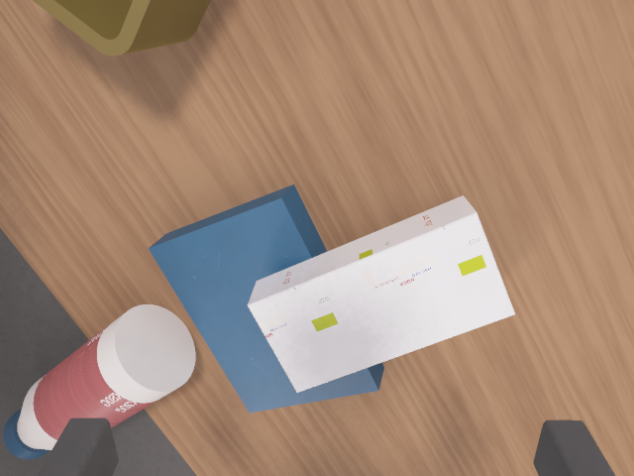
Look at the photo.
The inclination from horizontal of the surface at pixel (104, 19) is 90°.
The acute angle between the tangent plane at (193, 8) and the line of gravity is 0°.
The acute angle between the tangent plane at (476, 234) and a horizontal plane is 15°.
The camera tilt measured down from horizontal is 59°.
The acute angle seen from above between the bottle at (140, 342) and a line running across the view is 41°.
